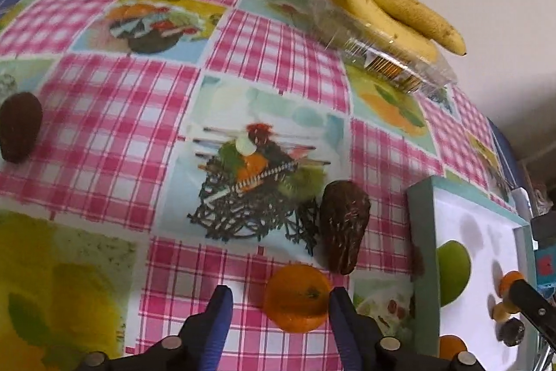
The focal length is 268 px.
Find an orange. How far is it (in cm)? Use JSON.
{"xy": [298, 299], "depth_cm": 12.1}
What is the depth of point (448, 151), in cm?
25.7
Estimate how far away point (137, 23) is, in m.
0.158
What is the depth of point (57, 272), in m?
0.103
